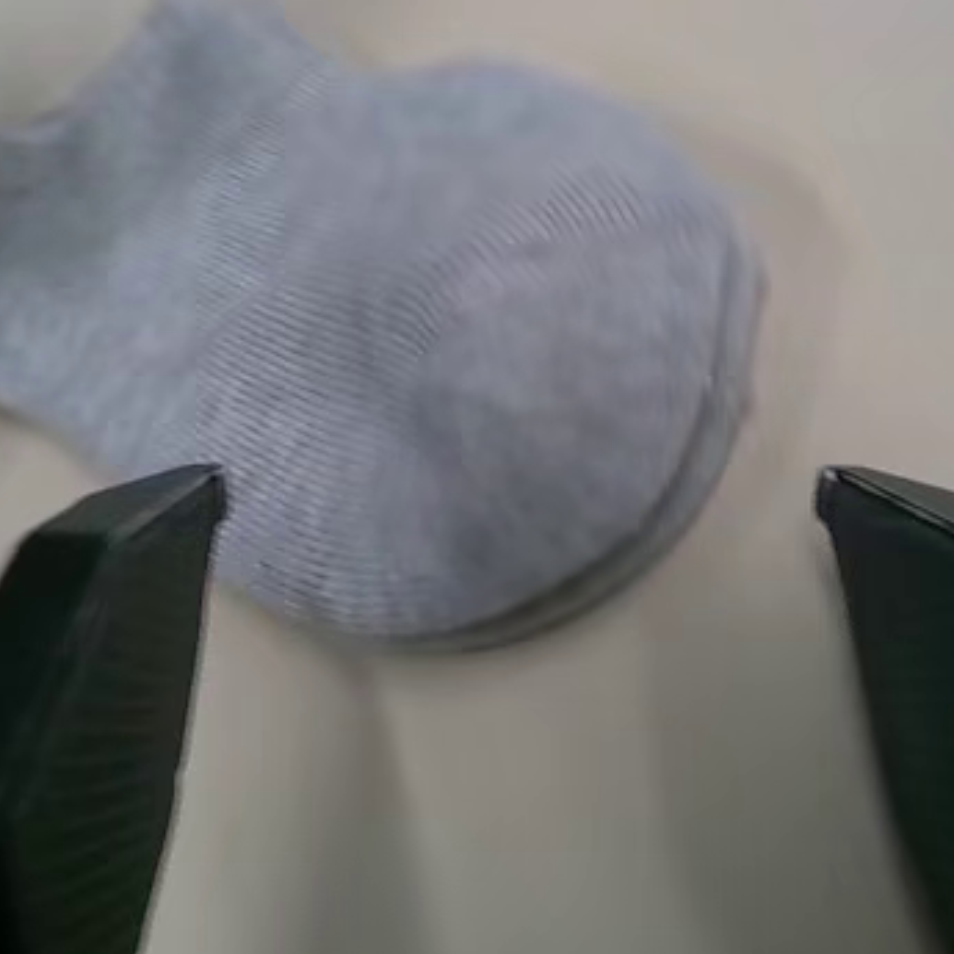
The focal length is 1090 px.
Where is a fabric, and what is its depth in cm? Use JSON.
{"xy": [441, 302], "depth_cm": 13.5}
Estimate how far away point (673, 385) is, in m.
0.119
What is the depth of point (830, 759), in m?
0.107
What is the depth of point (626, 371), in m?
0.120
